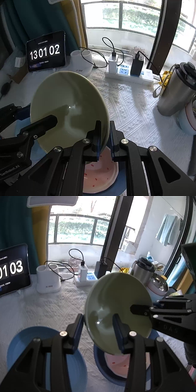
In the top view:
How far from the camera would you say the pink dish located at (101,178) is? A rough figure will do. around 16 cm
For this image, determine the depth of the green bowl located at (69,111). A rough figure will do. around 16 cm
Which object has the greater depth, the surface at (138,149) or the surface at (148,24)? the surface at (148,24)
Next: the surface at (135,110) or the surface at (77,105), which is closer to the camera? the surface at (77,105)
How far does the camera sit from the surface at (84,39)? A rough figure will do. around 36 cm
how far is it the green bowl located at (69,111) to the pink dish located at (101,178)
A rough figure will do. around 18 cm
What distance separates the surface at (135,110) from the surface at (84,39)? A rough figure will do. around 36 cm
